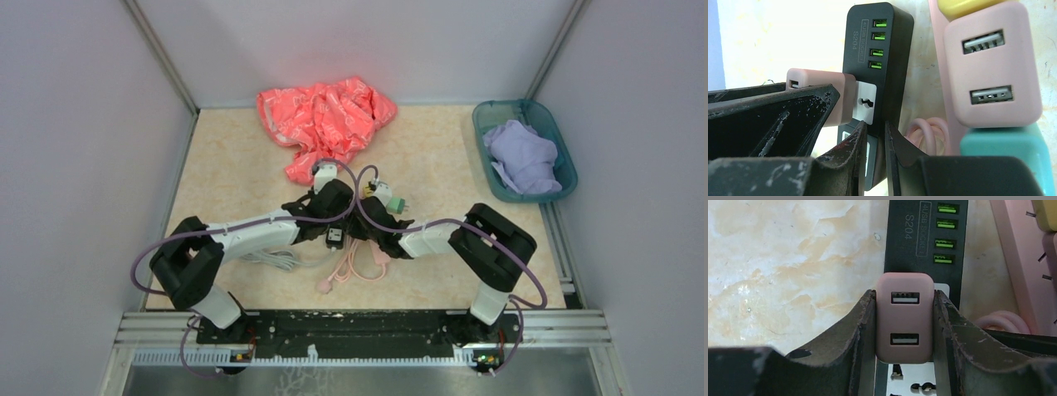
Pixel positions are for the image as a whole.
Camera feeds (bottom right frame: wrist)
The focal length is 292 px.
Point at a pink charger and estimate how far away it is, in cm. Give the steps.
Position in the image: (904, 301)
Edges: (905, 273), (905, 363)
Span in pixels = 363 − 273 = 90 px
Physical span ≈ 3.9 cm
Distance = focal length × physical span ÷ span in pixels = 292 × 3.9 ÷ 90 = 12.7 cm
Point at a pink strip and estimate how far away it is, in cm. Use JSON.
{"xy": [1010, 214], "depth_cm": 18.0}
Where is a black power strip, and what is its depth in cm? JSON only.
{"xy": [922, 227], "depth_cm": 17.3}
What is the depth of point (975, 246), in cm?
20.7
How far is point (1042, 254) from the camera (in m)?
0.180
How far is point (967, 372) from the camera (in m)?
0.056
